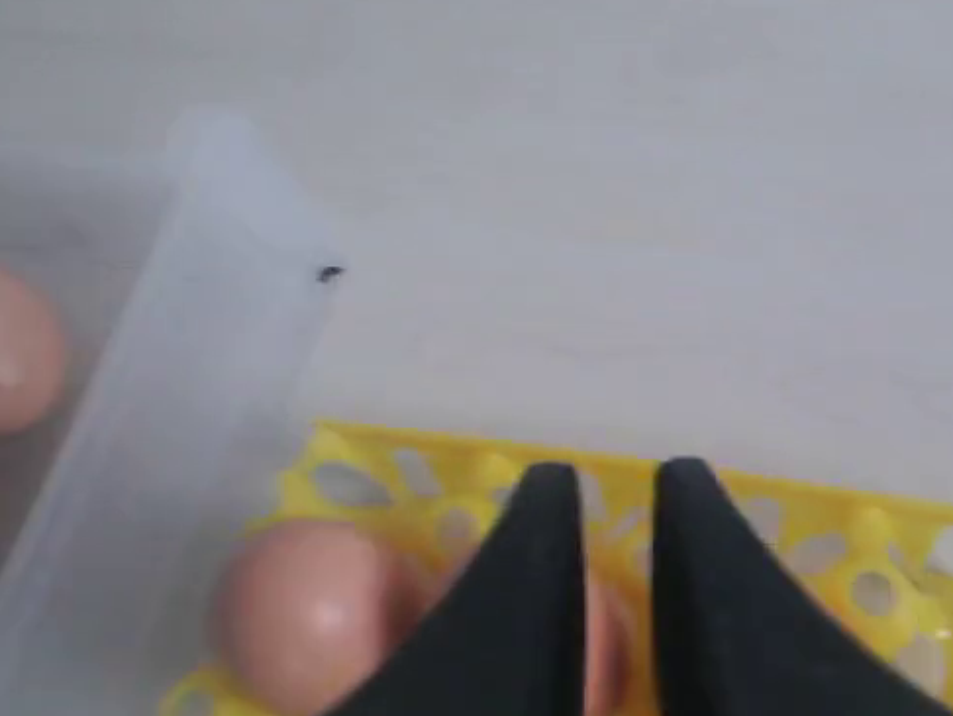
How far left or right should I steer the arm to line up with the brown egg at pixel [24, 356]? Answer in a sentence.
The side-to-side move that centers the gripper on the brown egg at pixel [24, 356] is 0.161 meters to the left.

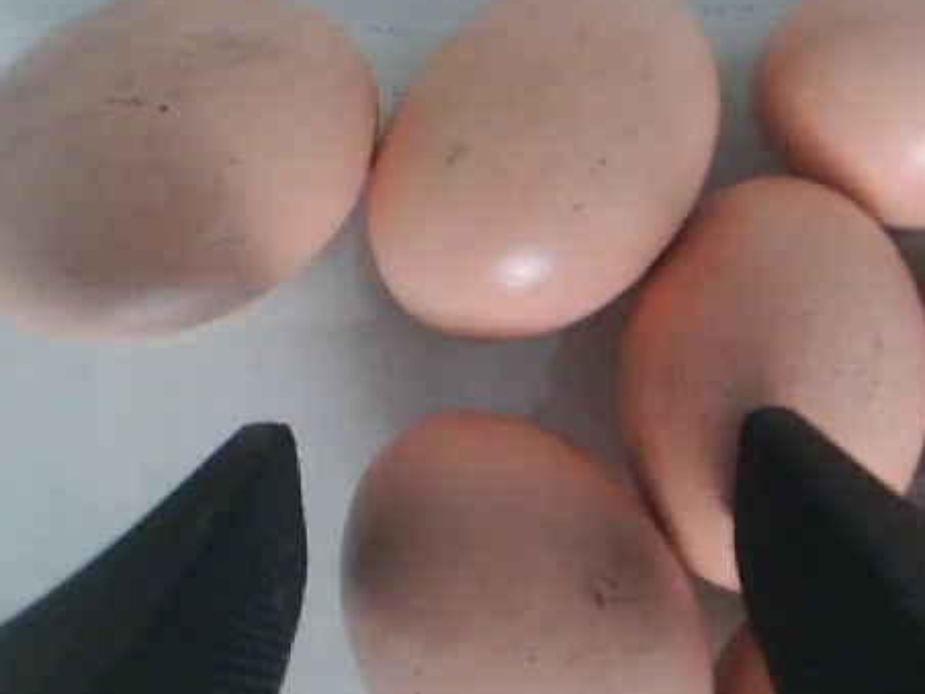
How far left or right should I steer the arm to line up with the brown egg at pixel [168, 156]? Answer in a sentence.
The side-to-side move that centers the gripper on the brown egg at pixel [168, 156] is 0.041 meters to the left.

